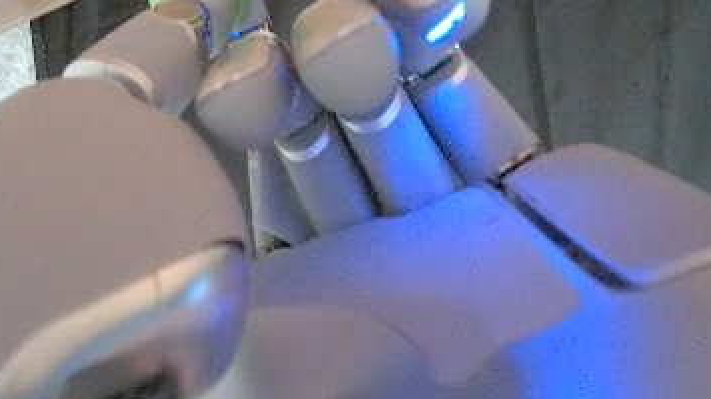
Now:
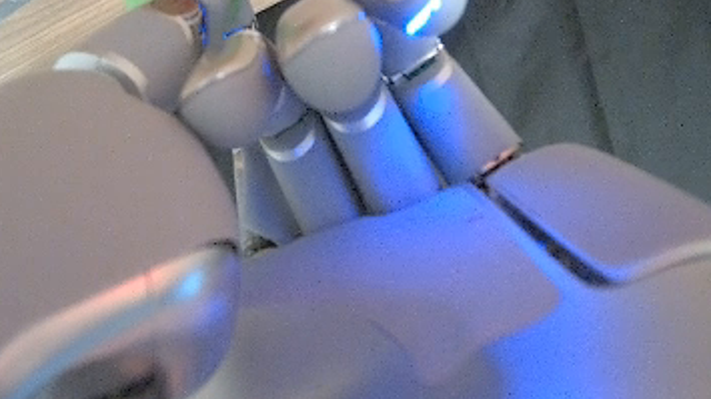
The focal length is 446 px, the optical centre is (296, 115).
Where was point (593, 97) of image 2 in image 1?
[533, 37]
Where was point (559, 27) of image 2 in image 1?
out of view
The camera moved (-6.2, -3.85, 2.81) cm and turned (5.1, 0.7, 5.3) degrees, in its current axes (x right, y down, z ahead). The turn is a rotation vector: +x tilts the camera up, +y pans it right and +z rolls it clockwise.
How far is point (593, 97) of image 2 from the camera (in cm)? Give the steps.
In image 1: (533, 37)
Lens distortion: small
Without the rotation = (533, 37) rotated by (-5.1, -0.7, -5.3) degrees = (517, 57)
Disparity in x = 517 − 593 = -76 px
Pixels from centre = 517 − 296 = 221 px
Depth = (focal length × move right − pixels from centre × move ahead) / disparity = (446 × (-6.2) − 221 × 2.81) / (-76) = (-2765.2 − 621.01) / (-76) = -3386.21 / (-76) = 44.6 cm
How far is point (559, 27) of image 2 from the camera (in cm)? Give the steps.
In image 1: out of view, so can't triangulate
Estimated depth ≈ 45.3 cm
